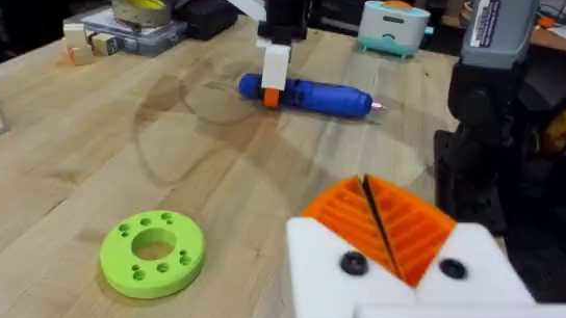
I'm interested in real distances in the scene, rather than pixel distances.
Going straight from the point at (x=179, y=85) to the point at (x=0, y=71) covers 11.1 in.
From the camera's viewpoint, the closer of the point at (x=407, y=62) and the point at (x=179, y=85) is the point at (x=179, y=85).
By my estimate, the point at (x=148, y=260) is 13.0 in from the camera.
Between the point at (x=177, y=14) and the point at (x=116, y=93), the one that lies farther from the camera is the point at (x=177, y=14).
